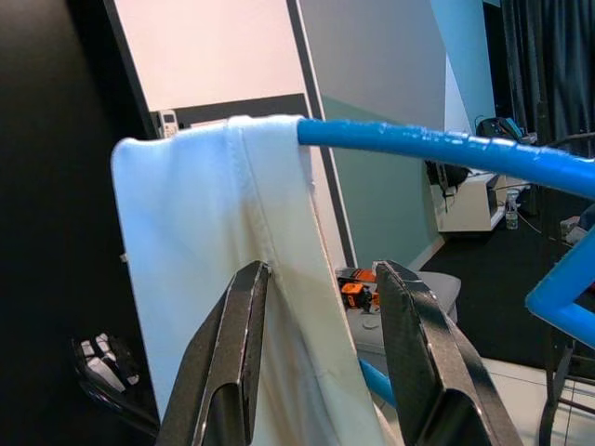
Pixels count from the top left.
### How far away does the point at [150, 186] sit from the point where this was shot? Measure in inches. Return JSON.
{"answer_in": 4.4}

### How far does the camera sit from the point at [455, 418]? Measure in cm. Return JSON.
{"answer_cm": 6.5}

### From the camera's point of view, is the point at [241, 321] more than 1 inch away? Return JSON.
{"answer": true}

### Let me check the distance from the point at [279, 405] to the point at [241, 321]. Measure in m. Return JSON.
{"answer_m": 0.048}

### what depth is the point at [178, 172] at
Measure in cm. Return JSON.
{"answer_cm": 10.9}

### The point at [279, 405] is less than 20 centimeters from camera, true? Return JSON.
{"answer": true}

